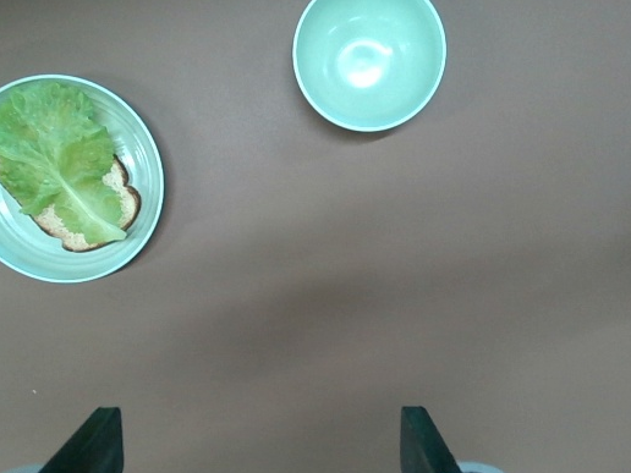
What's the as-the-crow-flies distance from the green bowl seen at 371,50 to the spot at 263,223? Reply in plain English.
The real-world distance between the green bowl seen at 371,50 and the spot at 263,223 is approximately 19.8 cm.
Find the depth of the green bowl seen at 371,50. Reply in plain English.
From the viewpoint of this photo, the green bowl seen at 371,50 is 45.6 cm away.
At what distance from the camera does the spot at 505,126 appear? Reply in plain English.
The camera depth at the spot at 505,126 is 48.9 cm.
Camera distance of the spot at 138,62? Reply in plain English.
The distance from the camera to the spot at 138,62 comes out to 45.7 cm.
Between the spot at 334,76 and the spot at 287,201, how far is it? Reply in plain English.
Going straight from the spot at 287,201 to the spot at 334,76 covers 13.0 cm.
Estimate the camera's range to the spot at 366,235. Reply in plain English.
The distance from the camera to the spot at 366,235 comes out to 49.6 cm.
